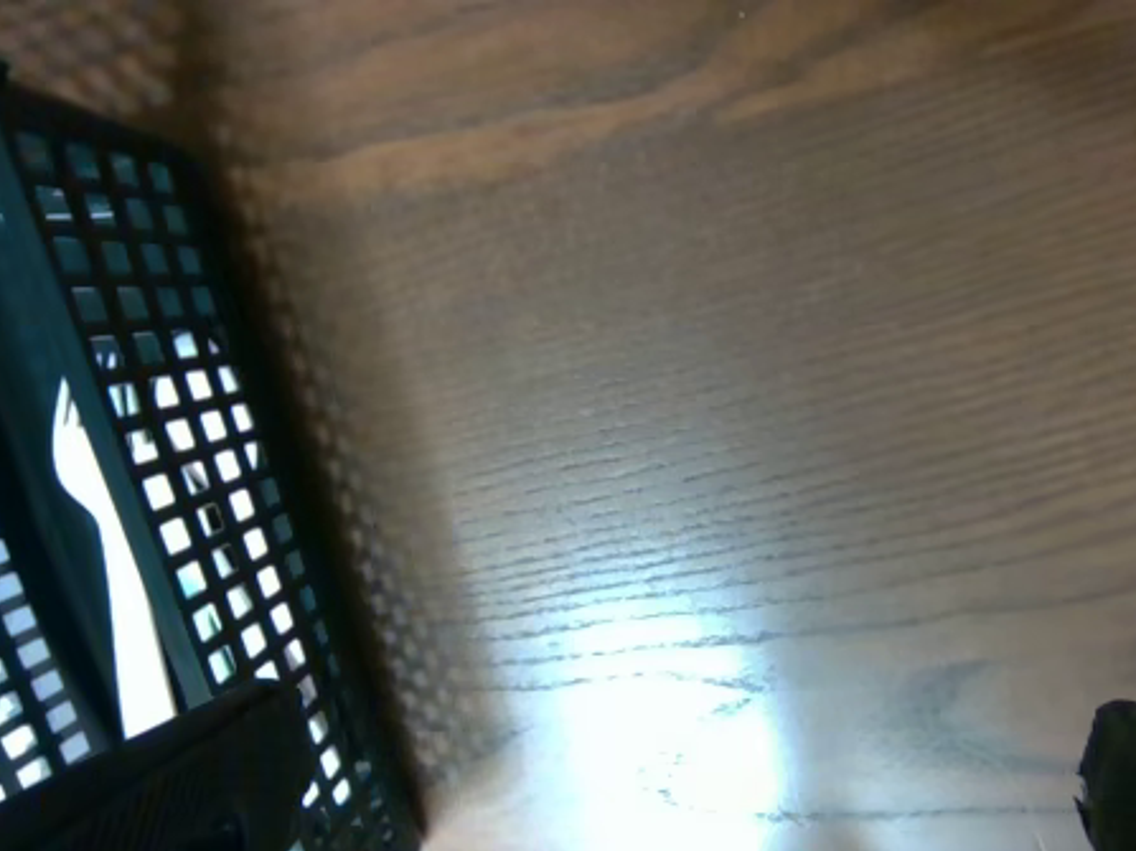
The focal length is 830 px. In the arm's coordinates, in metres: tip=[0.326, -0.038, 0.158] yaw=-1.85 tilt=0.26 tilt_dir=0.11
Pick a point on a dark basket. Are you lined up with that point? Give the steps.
Dark basket: at (54, 265)
Where the gripper would land: (745, 462)
Offset right in the image ≈ -0.154 m
Offset up in the image ≈ 0.059 m
Image right, in the arm's axes = (cos(yaw), sin(yaw)) = (cos(-1.85), sin(-1.85)) = (-0.276, -0.961)
Image up, in the arm's axes = (-sin(yaw), cos(yaw)) = (0.961, -0.276)
Move = offset right × image right + offset up × image up = -0.154 × (-0.276, -0.961) + 0.059 × (0.961, -0.276) = (0.099, 0.132) m
Target = tip + move = (0.326, -0.038) + (0.099, 0.132) = (0.425, 0.094) m
Distance to move = √(0.099² + 0.132²) = 0.165 m
Lined up (within 0.02 m)? 0.165 ≥ 0.02, so no
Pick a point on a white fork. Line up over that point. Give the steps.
White fork: at (141, 664)
Where the gripper would land: (745, 462)
Offset right in the image ≈ -0.214 m
Offset up in the image ≈ -0.078 m
Image right, in the arm's axes = (cos(yaw), sin(yaw)) = (cos(-1.85), sin(-1.85)) = (-0.276, -0.961)
Image up, in the arm's axes = (-sin(yaw), cos(yaw)) = (0.961, -0.276)
Move = offset right × image right + offset up × image up = -0.214 × (-0.276, -0.961) + (-0.078) × (0.961, -0.276) = (-0.016, 0.227) m
Target = tip + move = (0.326, -0.038) + (-0.016, 0.227) = (0.310, 0.189) m
Distance to move = √((-0.016)² + 0.227²) = 0.228 m
Lined up before moving (within 0.02 m)? 0.228 ≥ 0.02, so no
